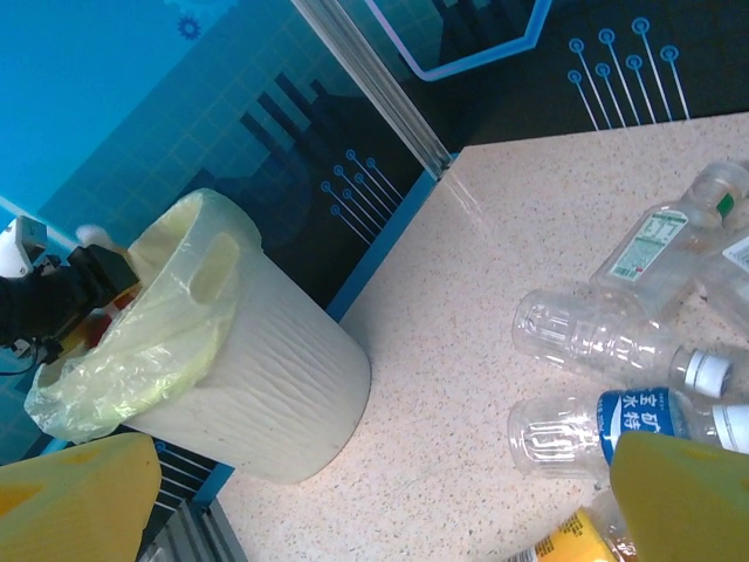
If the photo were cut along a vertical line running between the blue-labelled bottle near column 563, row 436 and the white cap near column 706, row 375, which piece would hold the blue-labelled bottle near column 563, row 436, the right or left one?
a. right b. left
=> b
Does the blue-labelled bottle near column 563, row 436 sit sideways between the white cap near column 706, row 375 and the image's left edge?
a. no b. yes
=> b
